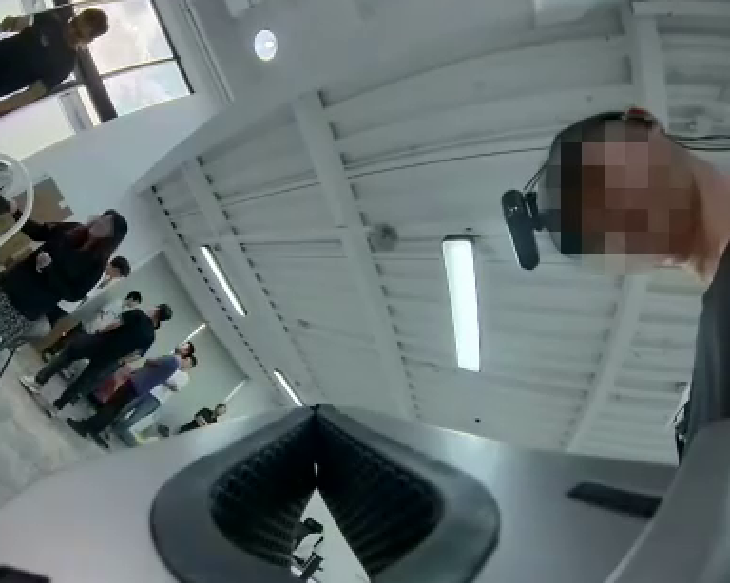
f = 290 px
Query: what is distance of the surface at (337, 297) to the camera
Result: 121.8 inches
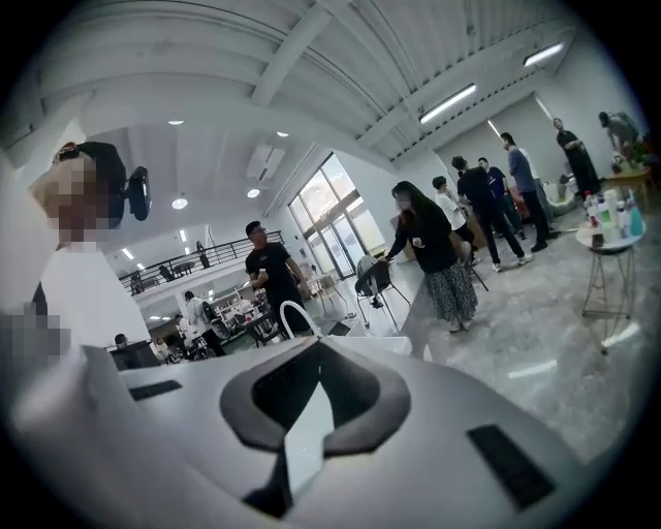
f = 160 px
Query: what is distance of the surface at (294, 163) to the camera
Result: 201.4 inches
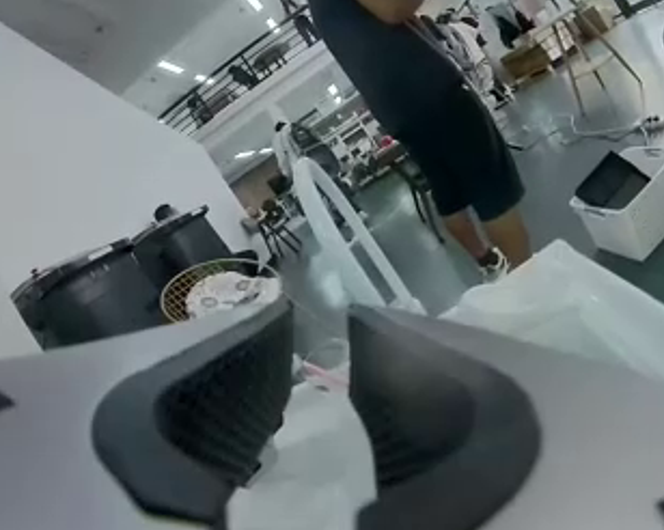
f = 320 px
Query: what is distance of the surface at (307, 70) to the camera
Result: 209.8 inches
